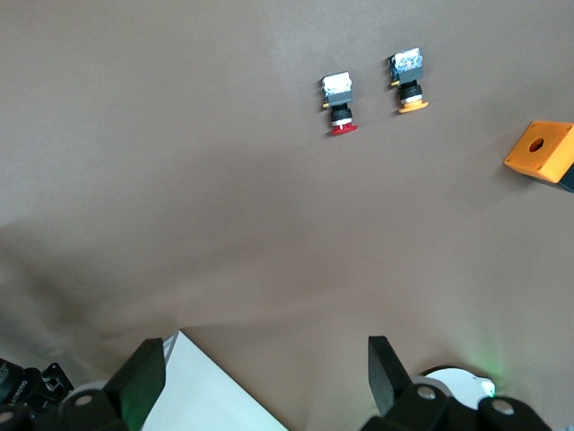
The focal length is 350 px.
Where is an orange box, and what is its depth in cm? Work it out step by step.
Location: (543, 154)
Edges: (534, 177), (551, 122)
Size in the image = √((551 - 534)² + (177 - 122)²) = 58 px
Actual size ≈ 8.0 cm
Depth = focal length · actual size / size in the image = 350 · 8.0 / 58 = 48.3 cm
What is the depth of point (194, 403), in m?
0.51
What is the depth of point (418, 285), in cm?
58.8
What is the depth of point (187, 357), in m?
0.56
